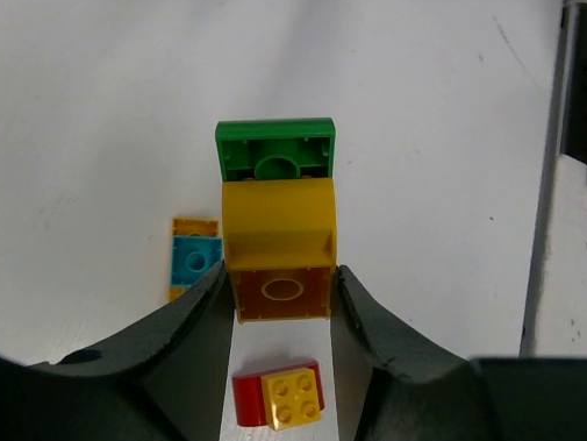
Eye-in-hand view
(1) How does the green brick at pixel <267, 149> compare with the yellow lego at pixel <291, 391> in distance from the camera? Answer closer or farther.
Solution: Closer.
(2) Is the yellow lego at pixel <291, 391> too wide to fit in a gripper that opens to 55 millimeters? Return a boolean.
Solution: False
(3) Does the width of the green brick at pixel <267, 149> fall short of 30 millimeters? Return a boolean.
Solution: True
